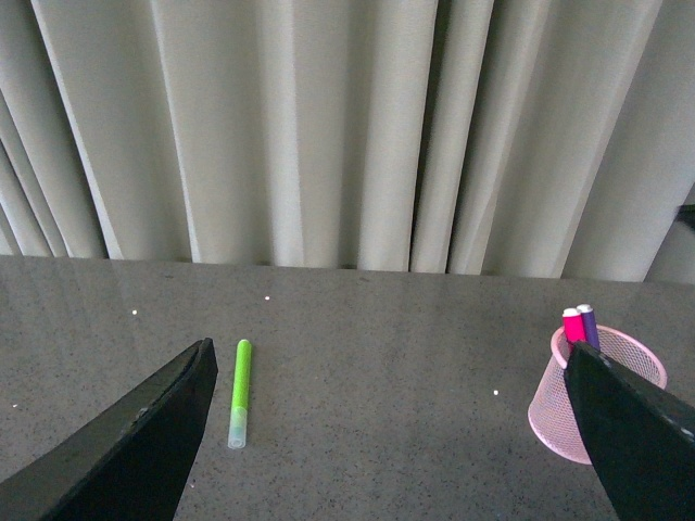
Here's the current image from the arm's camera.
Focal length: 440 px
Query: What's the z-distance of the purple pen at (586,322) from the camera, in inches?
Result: Around 15 inches.
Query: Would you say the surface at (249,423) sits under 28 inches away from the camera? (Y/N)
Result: Y.
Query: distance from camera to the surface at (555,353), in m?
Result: Around 0.39 metres.
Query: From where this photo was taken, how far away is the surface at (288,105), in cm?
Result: Around 53 centimetres.
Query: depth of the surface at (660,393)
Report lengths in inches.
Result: Around 3 inches.
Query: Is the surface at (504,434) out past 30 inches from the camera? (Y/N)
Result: N.
